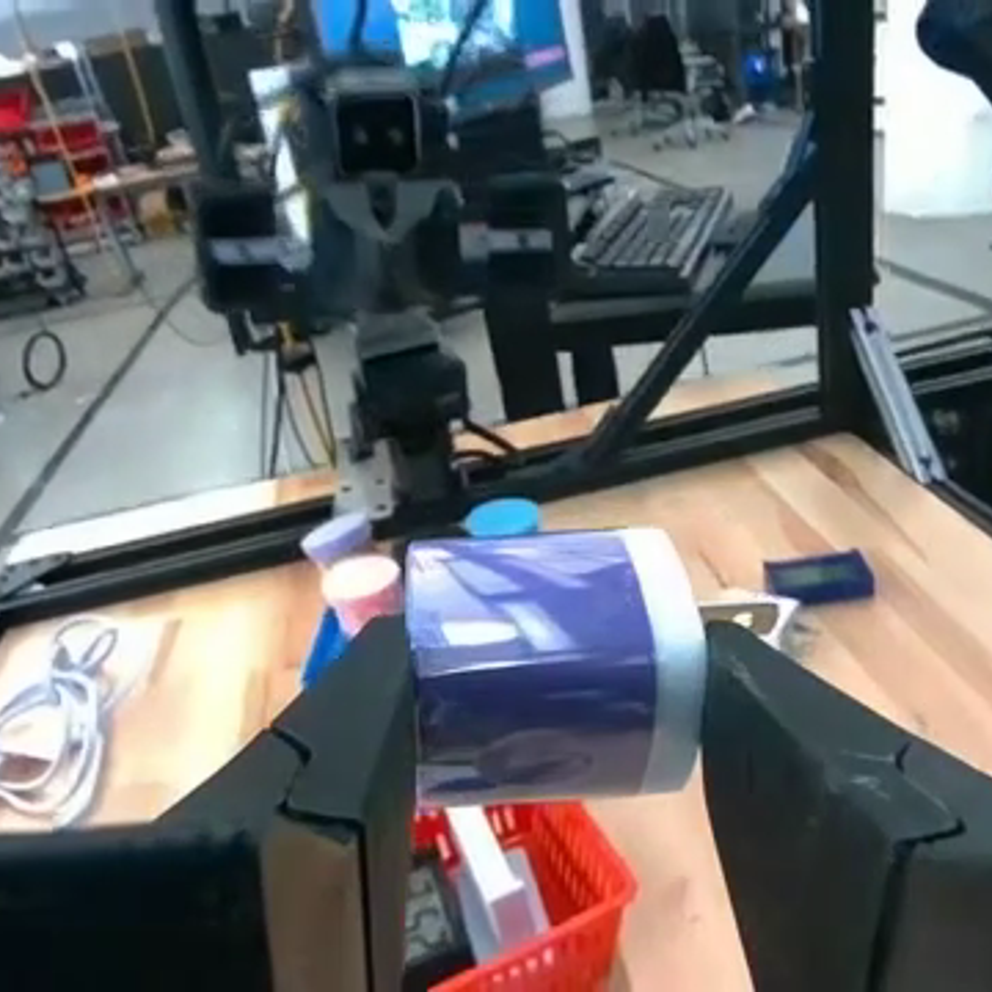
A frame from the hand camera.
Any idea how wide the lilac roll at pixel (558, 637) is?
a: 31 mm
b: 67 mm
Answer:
a: 31 mm
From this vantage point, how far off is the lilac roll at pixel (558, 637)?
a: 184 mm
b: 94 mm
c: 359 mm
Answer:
b: 94 mm
